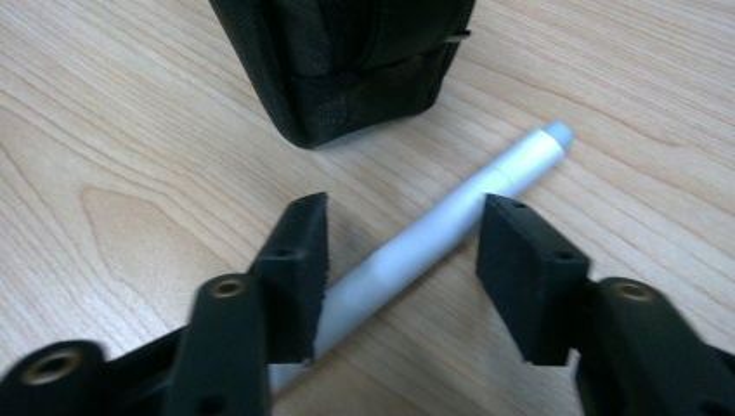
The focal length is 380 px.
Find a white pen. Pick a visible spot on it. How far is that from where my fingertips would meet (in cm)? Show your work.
Where the fingertips would meet: pixel (396, 229), depth ≈ 11.2 cm
White pen: pixel (371, 285), depth ≈ 9.9 cm
Forward = object depth - fingertip depth = 9.9 - 11.2 = -1.3 cm
Right of the fingertips ≈ -0.8 cm
Down from the fingertips ≈ 1.4 cm
Distance = sqrt(forward^2 + right^2 + down^2) = sqrt((-1.3)^2 + (-0.8)^2 + 1.4^2) = 2.1 cm
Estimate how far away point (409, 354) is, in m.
0.099
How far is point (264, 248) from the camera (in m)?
0.069
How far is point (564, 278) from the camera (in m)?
0.066
